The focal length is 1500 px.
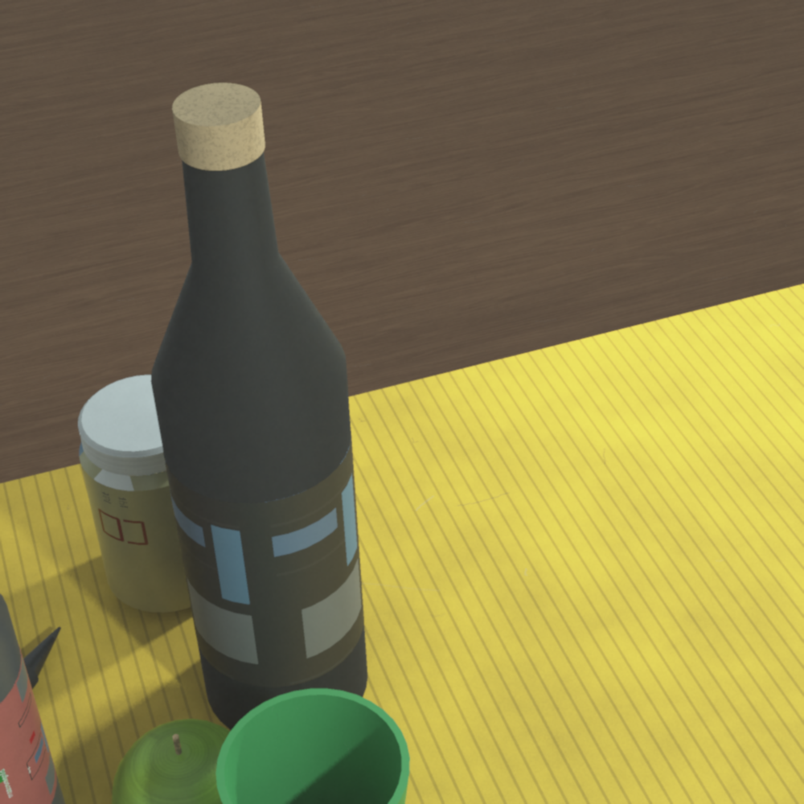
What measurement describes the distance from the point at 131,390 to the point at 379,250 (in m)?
1.44

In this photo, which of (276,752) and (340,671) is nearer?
(276,752)

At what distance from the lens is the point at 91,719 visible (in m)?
0.69

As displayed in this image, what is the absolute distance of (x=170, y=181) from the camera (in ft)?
7.46

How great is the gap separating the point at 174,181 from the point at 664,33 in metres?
0.92

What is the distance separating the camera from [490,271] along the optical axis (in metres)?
2.07

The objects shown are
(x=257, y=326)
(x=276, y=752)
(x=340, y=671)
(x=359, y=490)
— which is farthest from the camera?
(x=359, y=490)

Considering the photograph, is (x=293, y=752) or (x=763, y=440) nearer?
(x=293, y=752)

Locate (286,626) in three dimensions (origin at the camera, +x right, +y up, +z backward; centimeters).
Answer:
(-4.8, -9.4, -62.3)

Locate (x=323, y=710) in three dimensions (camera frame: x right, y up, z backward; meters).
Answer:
(-0.030, -0.119, -0.577)

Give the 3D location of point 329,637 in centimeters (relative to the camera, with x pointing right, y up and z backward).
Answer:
(-3.1, -10.0, -63.9)

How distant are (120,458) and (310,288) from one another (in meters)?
1.40

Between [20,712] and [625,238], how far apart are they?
166.0 cm

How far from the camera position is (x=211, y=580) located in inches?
24.14

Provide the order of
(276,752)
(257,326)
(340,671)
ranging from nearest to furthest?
(257,326)
(276,752)
(340,671)

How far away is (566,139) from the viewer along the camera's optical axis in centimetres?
233.5

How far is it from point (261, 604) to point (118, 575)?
13.3 centimetres

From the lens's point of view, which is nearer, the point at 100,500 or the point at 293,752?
the point at 293,752

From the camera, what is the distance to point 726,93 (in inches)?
95.73

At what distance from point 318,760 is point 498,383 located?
1.061 ft

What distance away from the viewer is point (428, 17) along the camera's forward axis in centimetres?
267.7

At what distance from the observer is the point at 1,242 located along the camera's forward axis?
7.089ft

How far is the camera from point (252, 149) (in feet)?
1.67
